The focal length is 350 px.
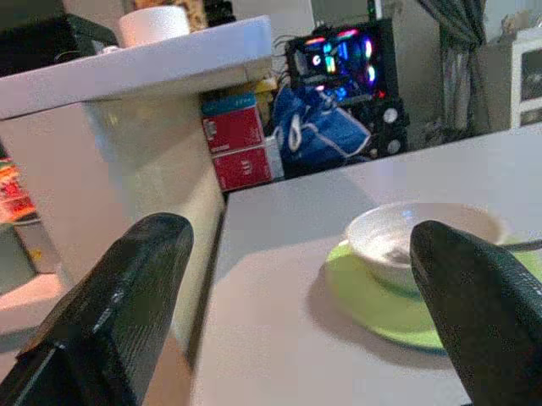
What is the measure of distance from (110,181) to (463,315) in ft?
1.109

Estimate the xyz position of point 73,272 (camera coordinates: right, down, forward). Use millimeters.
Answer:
(-209, 74, 359)

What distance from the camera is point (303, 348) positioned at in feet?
1.073

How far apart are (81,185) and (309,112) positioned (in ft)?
2.357

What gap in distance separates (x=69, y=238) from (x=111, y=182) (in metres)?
0.071

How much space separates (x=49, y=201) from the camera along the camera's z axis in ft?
1.083

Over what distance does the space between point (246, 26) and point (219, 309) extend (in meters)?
0.311

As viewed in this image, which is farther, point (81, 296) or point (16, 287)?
point (16, 287)

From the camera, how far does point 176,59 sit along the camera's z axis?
33.0 centimetres

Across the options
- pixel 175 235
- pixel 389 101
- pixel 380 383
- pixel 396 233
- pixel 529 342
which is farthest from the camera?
pixel 389 101

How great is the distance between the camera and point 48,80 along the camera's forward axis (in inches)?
12.20

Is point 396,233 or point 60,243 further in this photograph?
point 396,233

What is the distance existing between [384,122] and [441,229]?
109.7 centimetres

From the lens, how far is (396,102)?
1089 mm

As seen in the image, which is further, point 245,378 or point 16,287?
point 16,287

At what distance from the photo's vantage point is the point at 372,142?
957 mm

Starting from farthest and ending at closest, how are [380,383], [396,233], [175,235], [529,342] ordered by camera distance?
[396,233]
[380,383]
[175,235]
[529,342]

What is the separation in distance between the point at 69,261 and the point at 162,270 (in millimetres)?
331

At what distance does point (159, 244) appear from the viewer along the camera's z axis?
79mm

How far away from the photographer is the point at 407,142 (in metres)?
1.106

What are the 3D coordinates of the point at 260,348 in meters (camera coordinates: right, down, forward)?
(-0.013, 0.145, 0.339)

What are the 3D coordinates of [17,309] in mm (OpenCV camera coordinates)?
(-280, 117, 375)

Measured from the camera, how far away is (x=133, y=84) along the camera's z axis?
1.084ft
